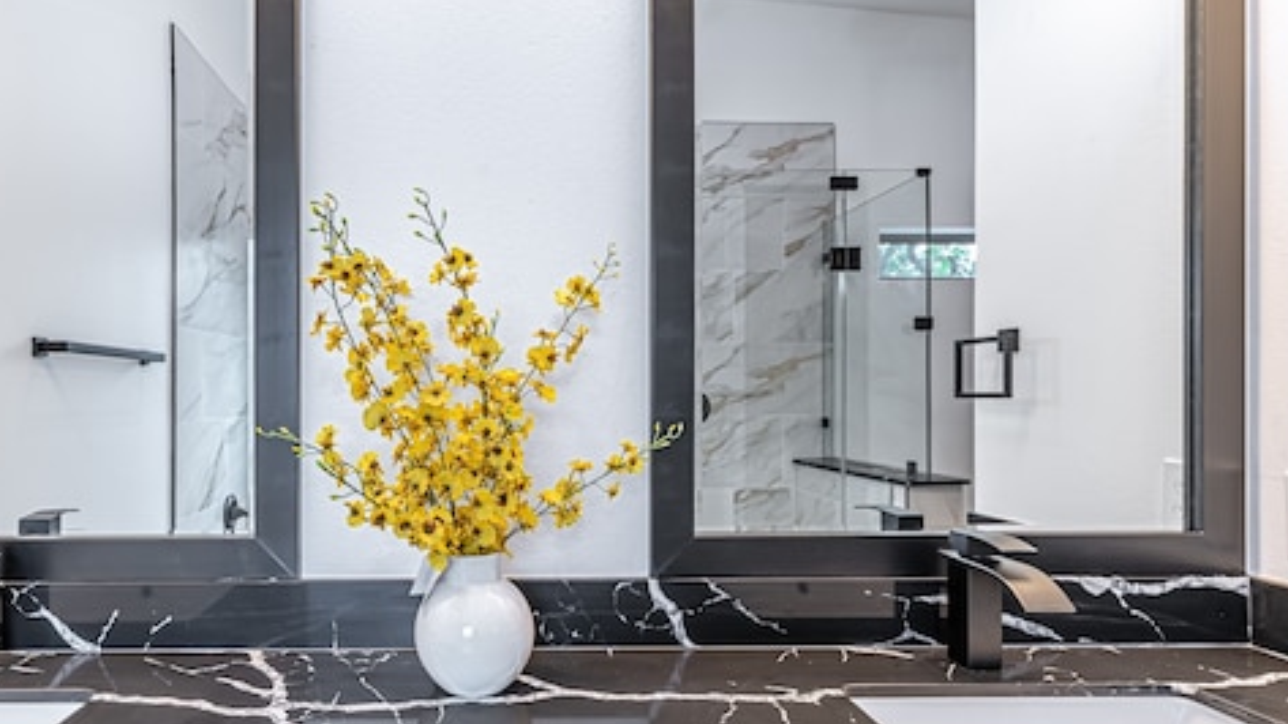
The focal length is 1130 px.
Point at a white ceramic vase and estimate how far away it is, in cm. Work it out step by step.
Pixel: (475, 630)
Opposite edges: (472, 559), (475, 698)
Size in pixels = √((475 - 472)² + (698 - 559)²) = 139 px
Real size ≈ 14.6 cm
Distance from the camera = focal length · real size / size in pixels = 1130 · 14.6 / 139 = 118.7 cm
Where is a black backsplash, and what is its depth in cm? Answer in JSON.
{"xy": [398, 611], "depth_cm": 137.3}
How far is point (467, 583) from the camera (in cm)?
121.0
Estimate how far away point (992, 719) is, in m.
1.23
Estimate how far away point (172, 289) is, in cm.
139.6
